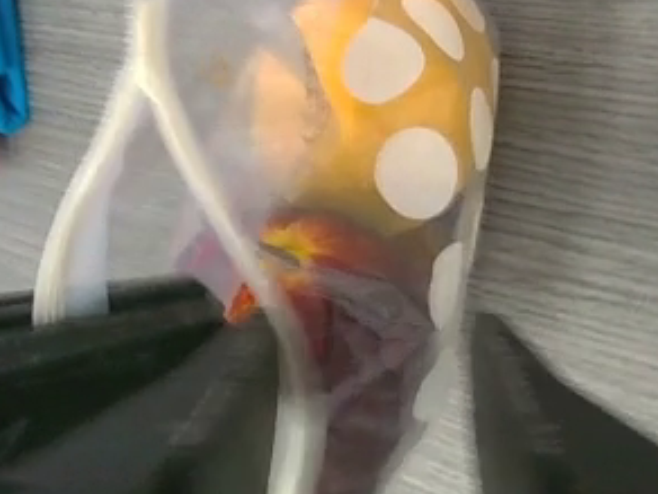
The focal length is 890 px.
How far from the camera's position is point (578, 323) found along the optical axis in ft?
0.766

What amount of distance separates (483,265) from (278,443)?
0.123 m

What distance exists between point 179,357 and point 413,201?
0.158ft

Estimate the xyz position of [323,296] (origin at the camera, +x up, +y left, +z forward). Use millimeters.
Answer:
(-8, 1, 145)

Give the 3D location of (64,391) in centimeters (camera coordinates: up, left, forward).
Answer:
(-2.1, 3.8, 13.0)

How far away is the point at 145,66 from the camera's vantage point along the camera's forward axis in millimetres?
114

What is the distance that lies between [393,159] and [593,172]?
8.5 cm

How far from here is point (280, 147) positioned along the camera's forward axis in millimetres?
141

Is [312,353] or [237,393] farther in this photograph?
[312,353]

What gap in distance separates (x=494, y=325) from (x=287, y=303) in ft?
0.107

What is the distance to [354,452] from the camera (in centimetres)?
15.3

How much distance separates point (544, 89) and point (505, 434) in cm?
14.1

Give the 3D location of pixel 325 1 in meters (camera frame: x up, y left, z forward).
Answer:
(0.047, 0.000, 0.170)

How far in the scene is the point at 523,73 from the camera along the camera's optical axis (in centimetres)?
22.6

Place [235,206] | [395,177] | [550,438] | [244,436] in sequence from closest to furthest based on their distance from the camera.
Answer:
1. [550,438]
2. [244,436]
3. [235,206]
4. [395,177]

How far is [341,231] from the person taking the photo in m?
0.149

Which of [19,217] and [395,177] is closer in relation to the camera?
[395,177]

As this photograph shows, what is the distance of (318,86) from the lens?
153 mm

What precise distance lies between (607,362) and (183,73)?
0.155 meters

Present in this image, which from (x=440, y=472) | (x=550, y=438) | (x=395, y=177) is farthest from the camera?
(x=440, y=472)

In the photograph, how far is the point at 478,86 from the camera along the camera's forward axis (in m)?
0.179

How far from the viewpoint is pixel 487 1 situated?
8.95 inches
